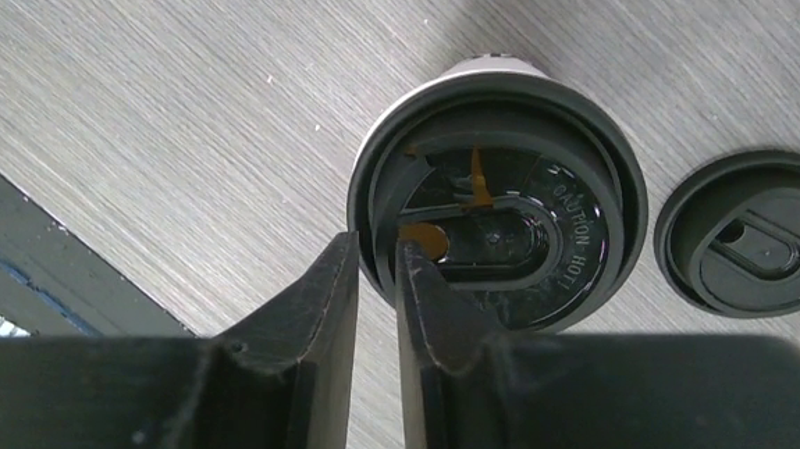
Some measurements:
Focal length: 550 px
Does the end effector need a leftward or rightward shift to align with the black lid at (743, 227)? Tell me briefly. The black lid at (743, 227) lies to the gripper's right.
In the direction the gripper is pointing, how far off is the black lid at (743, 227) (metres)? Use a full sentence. The black lid at (743, 227) lies ahead of the gripper tips, along the gripper axis, by 0.065 m.
